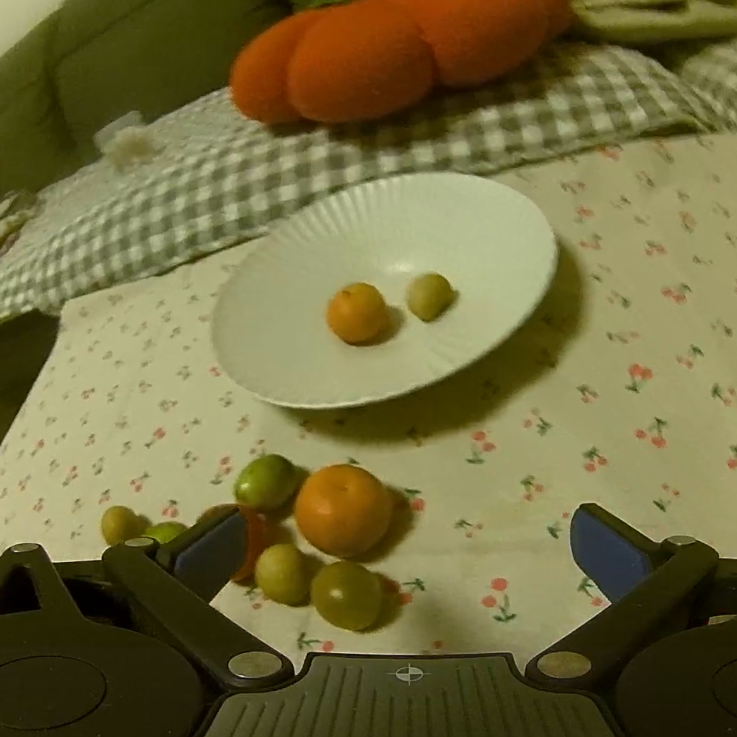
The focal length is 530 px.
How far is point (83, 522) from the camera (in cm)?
29.7
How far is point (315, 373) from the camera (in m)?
0.28
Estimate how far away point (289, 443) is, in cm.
28.6
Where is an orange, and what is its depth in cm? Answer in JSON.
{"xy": [341, 512], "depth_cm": 21.3}
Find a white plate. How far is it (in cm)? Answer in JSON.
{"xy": [396, 229], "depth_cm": 35.8}
